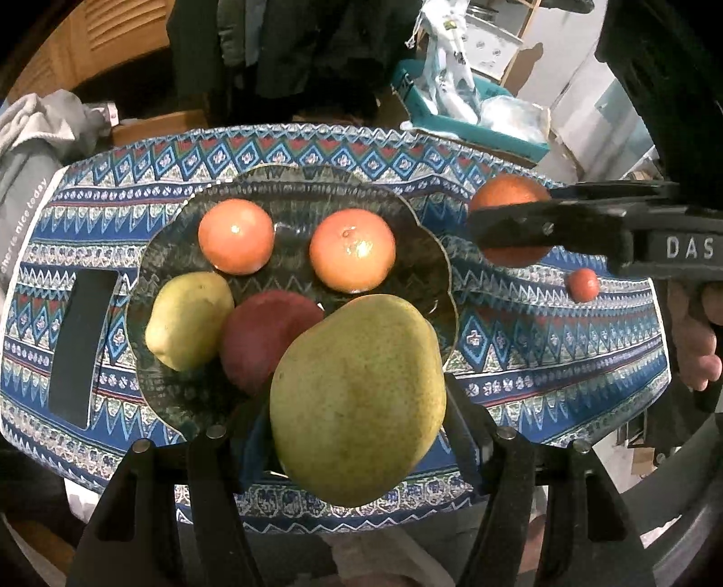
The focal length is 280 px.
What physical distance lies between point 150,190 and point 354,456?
0.331 meters

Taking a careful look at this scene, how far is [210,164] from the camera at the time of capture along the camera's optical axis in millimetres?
249

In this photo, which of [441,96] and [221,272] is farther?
[441,96]

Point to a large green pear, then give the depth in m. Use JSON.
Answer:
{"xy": [361, 402], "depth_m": 0.072}

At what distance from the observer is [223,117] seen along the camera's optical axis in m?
0.571

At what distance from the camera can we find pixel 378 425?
0.070 metres

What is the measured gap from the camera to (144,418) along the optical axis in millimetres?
161

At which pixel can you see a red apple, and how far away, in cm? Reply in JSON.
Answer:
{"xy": [266, 339], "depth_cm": 14.8}

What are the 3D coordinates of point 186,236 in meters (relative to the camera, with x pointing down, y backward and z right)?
(-0.058, -0.201, -0.149)

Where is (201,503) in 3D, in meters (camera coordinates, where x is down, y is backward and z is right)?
(0.046, -0.044, -0.037)

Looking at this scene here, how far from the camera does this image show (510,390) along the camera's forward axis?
0.203 meters

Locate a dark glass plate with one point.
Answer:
(424,235)

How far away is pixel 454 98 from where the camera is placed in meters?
0.428

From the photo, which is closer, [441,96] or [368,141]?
[368,141]

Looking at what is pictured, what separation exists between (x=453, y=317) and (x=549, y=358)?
0.166 metres

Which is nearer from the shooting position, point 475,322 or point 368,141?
point 475,322

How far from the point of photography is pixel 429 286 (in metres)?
0.205

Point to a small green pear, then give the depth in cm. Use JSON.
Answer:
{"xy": [188, 319], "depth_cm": 15.1}

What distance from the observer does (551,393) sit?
0.227 metres

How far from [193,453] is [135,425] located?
6.92 inches

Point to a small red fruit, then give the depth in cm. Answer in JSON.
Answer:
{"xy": [582, 285], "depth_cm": 27.2}

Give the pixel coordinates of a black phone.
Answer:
[83, 348]

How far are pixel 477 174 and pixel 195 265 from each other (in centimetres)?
33.9
